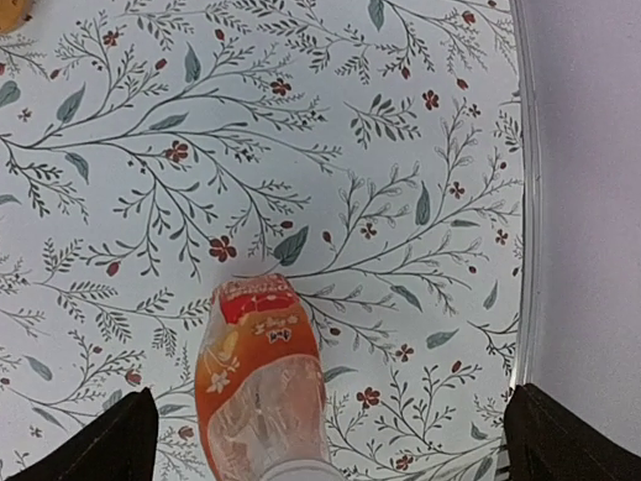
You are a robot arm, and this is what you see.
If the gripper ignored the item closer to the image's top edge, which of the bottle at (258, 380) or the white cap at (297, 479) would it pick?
The white cap.
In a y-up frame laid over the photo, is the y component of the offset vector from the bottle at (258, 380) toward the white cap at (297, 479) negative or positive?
Negative.
